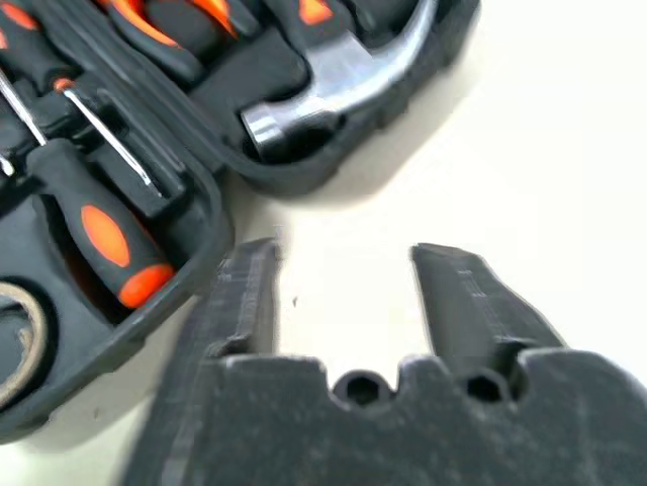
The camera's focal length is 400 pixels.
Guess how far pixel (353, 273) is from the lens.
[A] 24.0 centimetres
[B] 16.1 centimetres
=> [B]
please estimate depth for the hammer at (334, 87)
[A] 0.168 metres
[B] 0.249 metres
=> [A]
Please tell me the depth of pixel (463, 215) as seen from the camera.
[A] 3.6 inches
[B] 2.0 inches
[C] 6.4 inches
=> [C]
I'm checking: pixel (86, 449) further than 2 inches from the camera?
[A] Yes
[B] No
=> [A]
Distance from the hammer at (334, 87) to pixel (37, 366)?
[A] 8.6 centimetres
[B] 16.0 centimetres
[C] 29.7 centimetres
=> [B]
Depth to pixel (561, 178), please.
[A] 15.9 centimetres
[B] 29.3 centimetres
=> [A]
